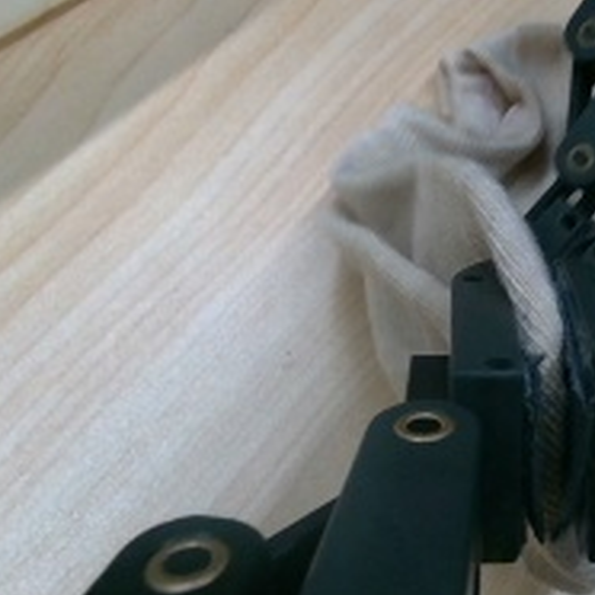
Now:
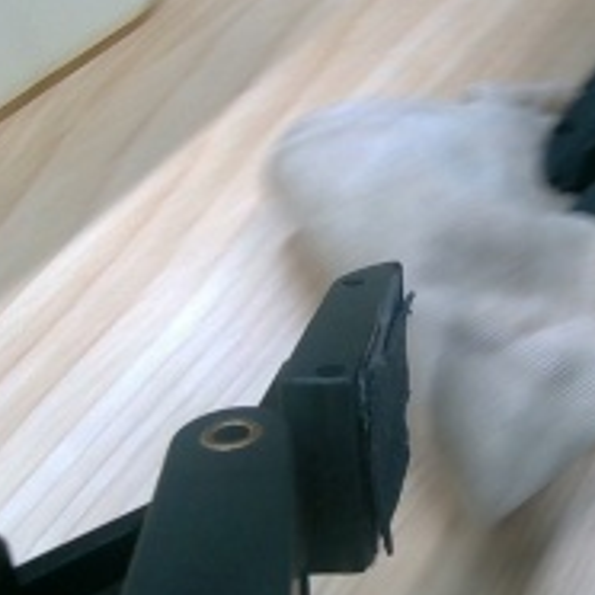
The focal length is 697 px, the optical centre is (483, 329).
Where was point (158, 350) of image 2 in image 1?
[152, 243]
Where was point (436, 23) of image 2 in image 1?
out of view
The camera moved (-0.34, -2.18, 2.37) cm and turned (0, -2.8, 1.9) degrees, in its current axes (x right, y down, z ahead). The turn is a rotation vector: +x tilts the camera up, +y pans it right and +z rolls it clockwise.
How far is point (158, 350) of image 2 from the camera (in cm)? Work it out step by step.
In image 1: (152, 243)
Lens distortion: small
Without the rotation = (152, 243) rotated by (0, 2.8, -1.9) degrees = (190, 255)
Disparity in y = 255 - 350 = -95 px
Pixels from centre = 255 - 329 = -74 px
Depth = (focal length * move down - pixels from centre * move ahead) / disparity = (697 * (-2.18) - (-74) * 2.37) / (-95) = (-1519.46 - (-175.38)) / (-95) = -1344.08 / (-95) = 14.1 cm
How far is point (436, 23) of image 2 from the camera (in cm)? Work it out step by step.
In image 1: out of view, so can't triangulate
Estimated depth ≈ 20.7 cm
